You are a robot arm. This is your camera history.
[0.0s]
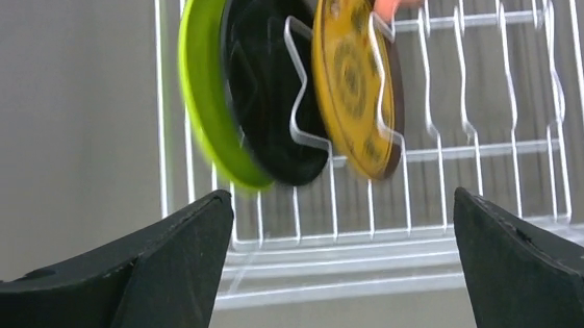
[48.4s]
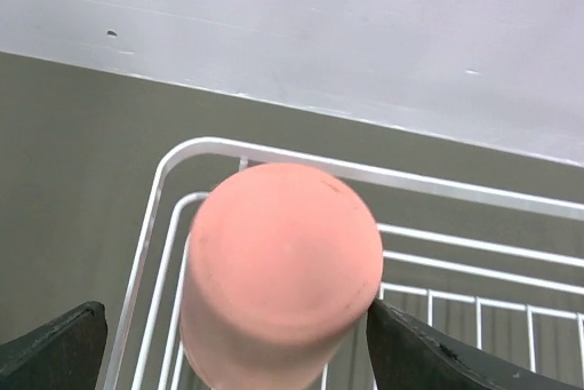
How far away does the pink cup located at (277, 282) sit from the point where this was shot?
4.8 in
